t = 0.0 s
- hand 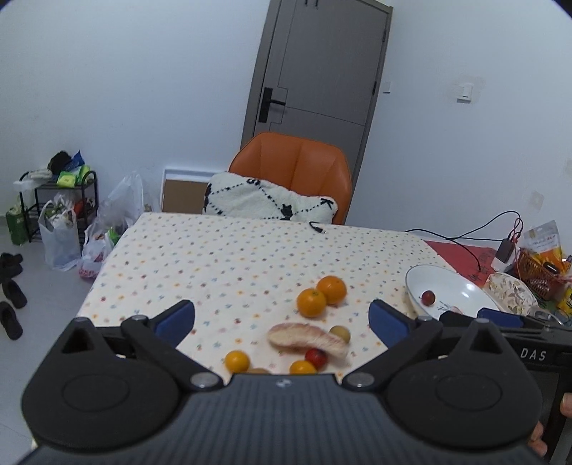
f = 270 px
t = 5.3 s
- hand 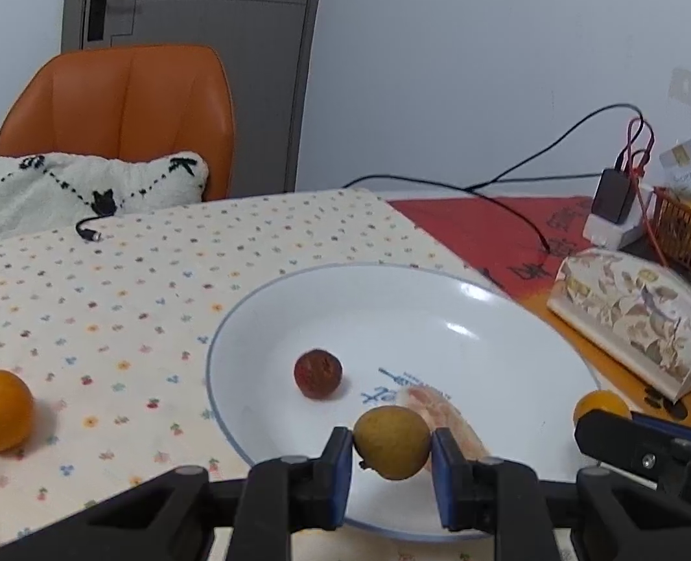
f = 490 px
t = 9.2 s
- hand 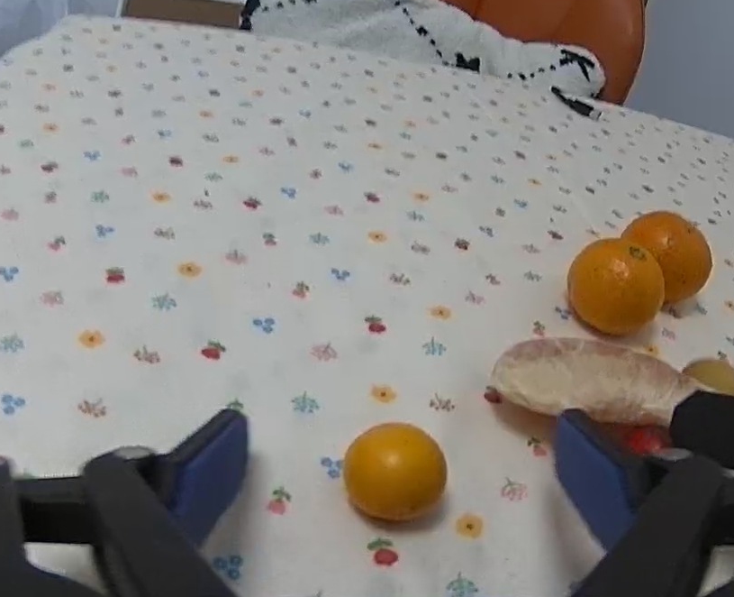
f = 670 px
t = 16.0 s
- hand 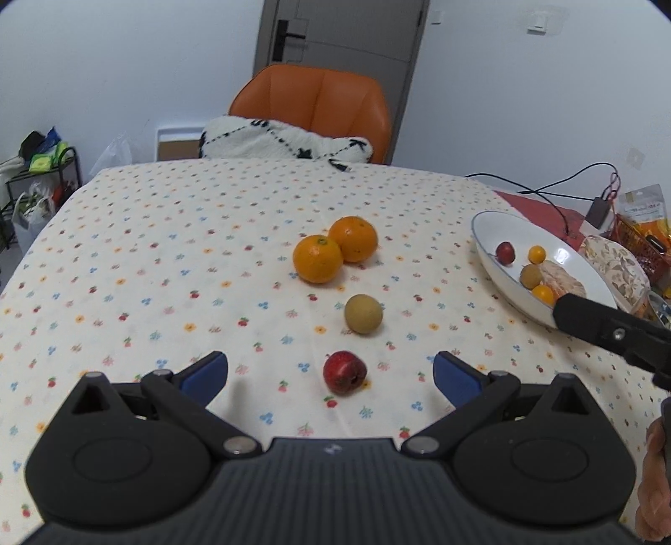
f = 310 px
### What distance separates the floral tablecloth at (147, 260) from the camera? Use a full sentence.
Looking through the camera, the floral tablecloth at (147, 260) is about 23.6 centimetres away.

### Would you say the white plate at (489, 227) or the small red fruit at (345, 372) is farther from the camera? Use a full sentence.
Given the white plate at (489, 227) and the small red fruit at (345, 372), the farther one from the lens is the white plate.

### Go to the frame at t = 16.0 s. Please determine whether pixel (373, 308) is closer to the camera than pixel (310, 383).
No.

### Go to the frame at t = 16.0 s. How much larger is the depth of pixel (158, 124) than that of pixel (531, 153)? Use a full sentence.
From the viewpoint, pixel (158, 124) is farther than pixel (531, 153) by approximately 41.7 centimetres.

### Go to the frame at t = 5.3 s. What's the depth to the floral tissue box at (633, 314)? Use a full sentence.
The z-distance from the camera to the floral tissue box at (633, 314) is 31.5 centimetres.

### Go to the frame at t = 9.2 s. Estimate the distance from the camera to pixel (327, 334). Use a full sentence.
The picture puts pixel (327, 334) at a depth of 22.0 centimetres.

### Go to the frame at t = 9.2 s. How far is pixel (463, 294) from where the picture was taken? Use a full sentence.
The distance from the camera to pixel (463, 294) comes out to 25.6 centimetres.

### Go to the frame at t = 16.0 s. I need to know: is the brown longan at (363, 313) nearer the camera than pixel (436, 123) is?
Yes.

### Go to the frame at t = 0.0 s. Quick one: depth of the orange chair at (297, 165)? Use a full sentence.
From the lens, the orange chair at (297, 165) is about 105.5 centimetres away.

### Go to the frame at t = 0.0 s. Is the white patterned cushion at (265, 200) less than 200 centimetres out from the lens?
Yes.

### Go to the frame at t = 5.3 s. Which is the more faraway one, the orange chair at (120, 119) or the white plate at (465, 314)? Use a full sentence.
Comparing the orange chair at (120, 119) with the white plate at (465, 314), the object at greater depth is the orange chair.

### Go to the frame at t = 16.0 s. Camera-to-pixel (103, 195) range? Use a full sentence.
The distance from the camera to pixel (103, 195) is 31.2 centimetres.

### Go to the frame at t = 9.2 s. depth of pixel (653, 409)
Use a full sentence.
Looking through the camera, pixel (653, 409) is about 18.4 centimetres away.

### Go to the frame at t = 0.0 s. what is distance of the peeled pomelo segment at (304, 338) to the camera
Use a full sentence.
The camera sees the peeled pomelo segment at (304, 338) at a depth of 27.5 centimetres.

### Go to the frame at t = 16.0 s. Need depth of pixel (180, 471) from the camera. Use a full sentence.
The estimated depth of pixel (180, 471) from the camera is 4.7 centimetres.

